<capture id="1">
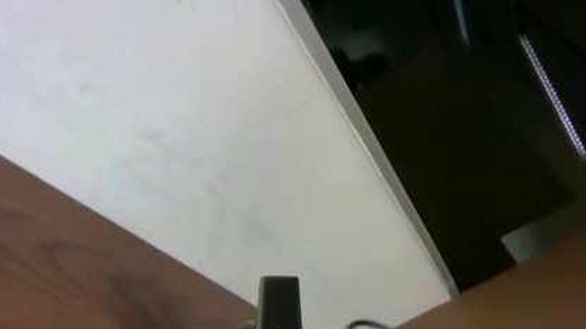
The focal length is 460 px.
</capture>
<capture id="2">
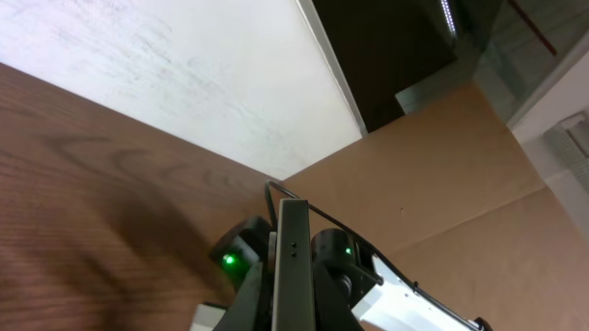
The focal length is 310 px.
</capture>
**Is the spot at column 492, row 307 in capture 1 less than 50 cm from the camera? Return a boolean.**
False

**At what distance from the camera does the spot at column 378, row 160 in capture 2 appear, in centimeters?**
108.5 cm

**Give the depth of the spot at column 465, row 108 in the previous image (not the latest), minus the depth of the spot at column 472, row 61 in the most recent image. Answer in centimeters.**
-14.3 cm

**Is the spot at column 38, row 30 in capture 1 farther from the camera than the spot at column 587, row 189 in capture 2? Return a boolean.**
False

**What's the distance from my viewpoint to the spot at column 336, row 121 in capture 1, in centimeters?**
65.4 cm

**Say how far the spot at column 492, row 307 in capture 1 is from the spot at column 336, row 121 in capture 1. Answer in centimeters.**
76.7 cm

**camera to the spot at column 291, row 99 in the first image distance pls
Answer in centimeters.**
60.2 cm

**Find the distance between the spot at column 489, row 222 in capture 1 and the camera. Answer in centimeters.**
113.6 cm

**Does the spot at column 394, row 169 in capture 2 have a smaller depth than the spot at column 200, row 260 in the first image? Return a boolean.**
False

